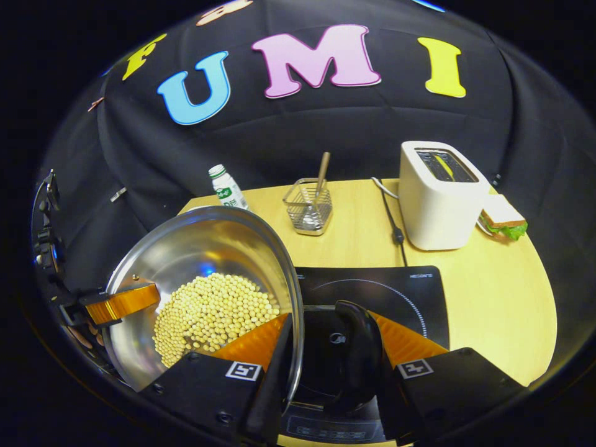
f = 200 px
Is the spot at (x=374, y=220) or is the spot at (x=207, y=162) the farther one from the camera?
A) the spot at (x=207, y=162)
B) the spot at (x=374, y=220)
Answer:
A
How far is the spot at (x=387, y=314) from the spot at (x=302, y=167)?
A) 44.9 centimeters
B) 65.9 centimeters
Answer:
B
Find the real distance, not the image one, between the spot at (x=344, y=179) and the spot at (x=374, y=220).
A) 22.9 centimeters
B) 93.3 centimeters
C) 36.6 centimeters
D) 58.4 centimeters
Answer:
C
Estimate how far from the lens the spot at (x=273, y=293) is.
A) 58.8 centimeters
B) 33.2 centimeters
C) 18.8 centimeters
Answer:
C
